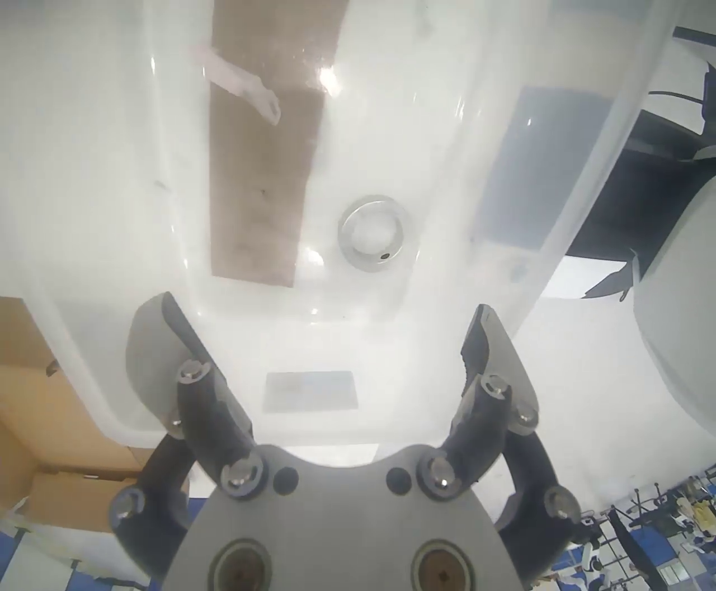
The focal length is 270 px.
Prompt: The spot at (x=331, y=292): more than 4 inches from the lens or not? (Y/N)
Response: Y

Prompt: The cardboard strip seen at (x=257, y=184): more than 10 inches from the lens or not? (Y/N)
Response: N

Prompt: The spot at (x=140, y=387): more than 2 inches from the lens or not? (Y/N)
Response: Y

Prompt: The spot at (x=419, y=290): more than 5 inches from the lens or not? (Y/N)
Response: Y

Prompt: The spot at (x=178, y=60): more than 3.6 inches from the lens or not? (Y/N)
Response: Y

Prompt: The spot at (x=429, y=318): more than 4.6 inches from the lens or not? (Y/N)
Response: Y

